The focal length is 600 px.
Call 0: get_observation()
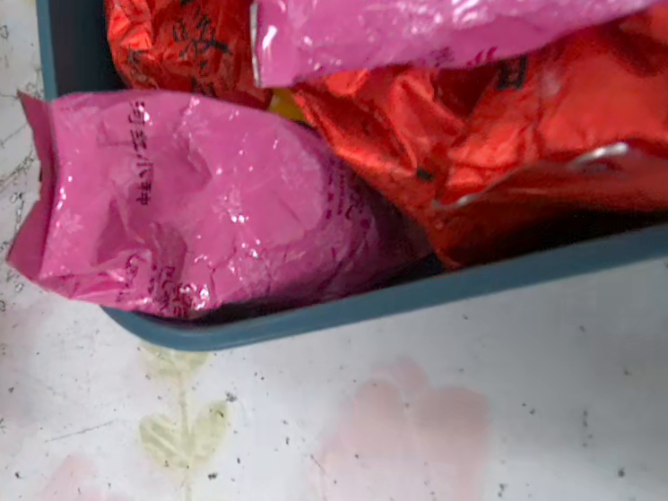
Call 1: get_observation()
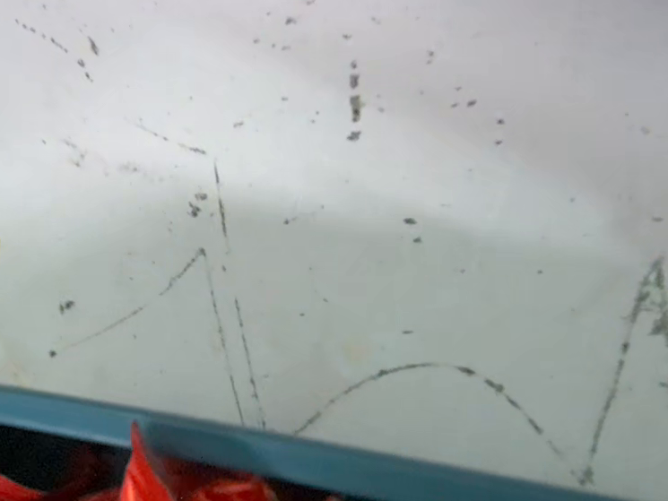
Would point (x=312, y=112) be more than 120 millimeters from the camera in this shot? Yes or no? Yes.
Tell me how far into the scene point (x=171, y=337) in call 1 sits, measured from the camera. That's 161 millimeters.
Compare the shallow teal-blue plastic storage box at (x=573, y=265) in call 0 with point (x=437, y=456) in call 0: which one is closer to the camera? Should be the shallow teal-blue plastic storage box at (x=573, y=265) in call 0.
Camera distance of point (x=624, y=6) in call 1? 163 millimeters or so.
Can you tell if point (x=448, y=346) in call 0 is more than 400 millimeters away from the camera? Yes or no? No.
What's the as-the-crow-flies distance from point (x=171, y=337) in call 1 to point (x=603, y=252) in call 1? 108 millimeters or so.
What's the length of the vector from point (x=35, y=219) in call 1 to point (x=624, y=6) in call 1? It's about 163 millimeters.
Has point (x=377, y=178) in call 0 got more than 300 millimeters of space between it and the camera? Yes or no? No.
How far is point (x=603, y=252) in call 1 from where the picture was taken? Around 156 millimeters.
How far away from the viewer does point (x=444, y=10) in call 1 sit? 167 millimeters, roughly.
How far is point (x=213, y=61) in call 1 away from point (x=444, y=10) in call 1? Roughly 62 millimeters in a straight line.
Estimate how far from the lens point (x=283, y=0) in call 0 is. About 138 millimeters.
